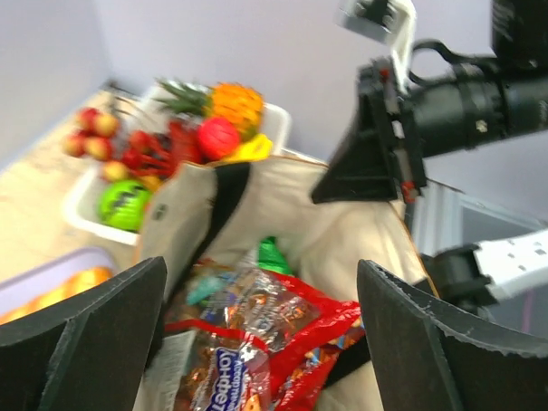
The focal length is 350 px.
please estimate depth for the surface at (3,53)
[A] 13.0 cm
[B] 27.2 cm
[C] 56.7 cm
[C] 56.7 cm
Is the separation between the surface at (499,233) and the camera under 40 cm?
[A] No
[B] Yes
[A] No
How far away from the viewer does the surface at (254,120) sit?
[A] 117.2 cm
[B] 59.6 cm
[B] 59.6 cm
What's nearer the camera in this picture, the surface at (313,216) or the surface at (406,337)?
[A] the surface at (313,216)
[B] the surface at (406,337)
[B] the surface at (406,337)
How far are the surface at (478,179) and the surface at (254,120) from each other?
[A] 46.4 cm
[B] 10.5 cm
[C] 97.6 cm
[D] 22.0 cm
[A] 46.4 cm
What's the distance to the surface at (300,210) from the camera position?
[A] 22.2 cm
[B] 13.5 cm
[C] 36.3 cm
[C] 36.3 cm
